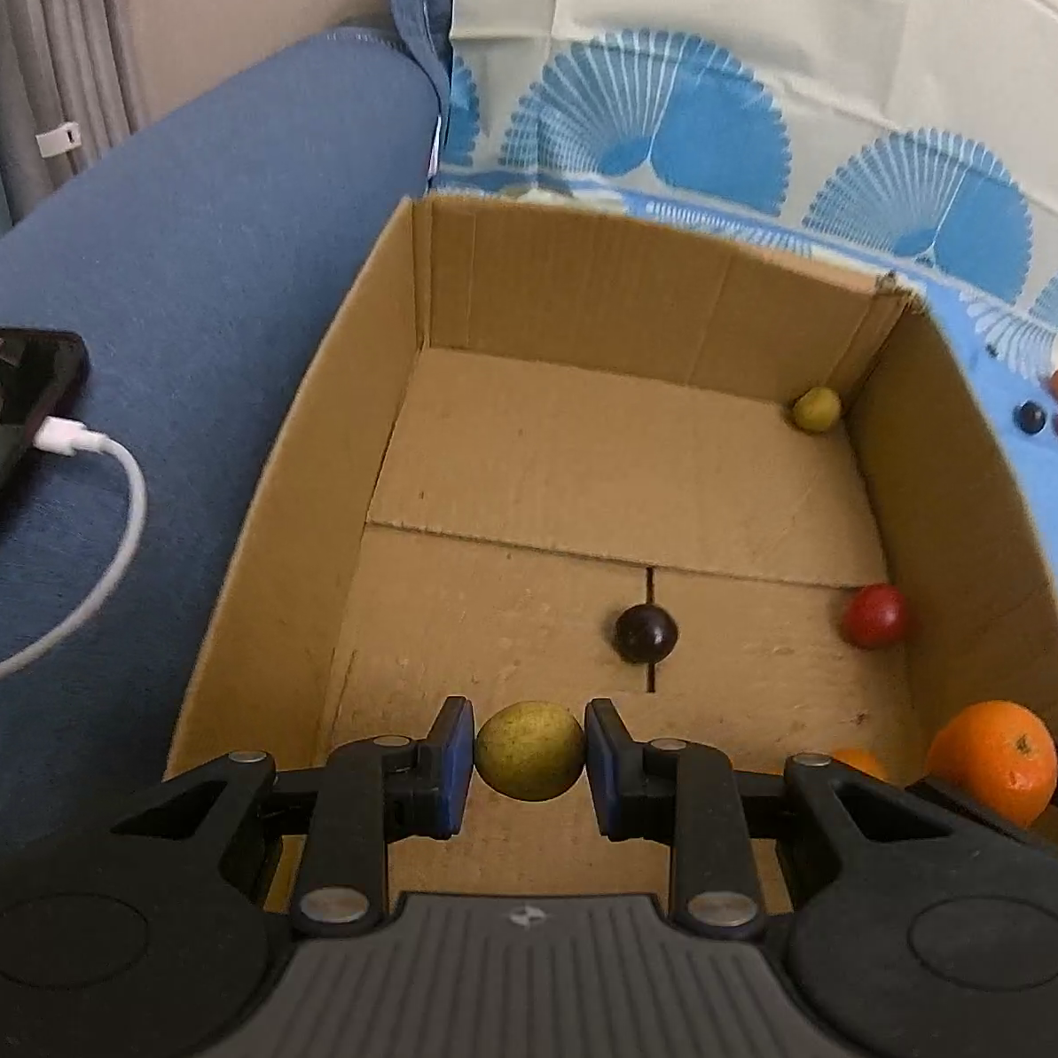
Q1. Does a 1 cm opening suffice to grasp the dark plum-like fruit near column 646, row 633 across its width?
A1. No

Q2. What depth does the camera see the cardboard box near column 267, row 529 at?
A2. 18.4 cm

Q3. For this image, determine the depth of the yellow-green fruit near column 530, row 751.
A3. 13.0 cm

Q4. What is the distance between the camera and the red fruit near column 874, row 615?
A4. 27.6 cm

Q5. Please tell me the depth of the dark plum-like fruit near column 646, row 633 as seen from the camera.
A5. 26.7 cm

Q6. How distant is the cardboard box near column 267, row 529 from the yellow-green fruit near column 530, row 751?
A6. 10.6 cm

